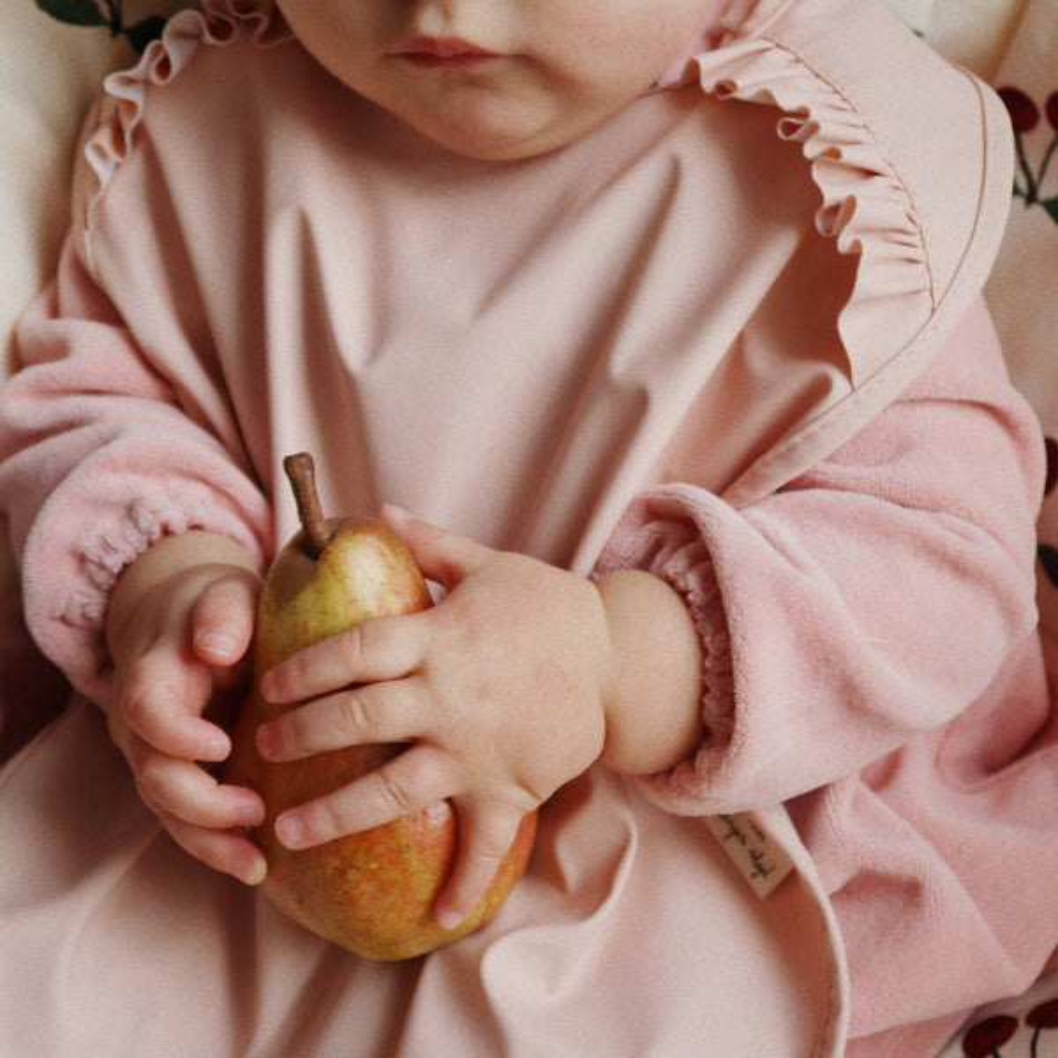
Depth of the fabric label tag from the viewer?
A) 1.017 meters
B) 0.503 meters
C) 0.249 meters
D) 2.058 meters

B

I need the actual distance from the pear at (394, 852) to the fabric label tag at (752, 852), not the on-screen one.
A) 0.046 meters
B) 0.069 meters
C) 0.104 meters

C

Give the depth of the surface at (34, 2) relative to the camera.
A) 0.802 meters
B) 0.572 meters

B

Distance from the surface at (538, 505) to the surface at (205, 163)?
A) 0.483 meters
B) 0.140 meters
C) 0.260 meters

B

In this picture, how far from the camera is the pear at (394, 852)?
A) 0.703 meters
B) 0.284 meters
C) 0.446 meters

C

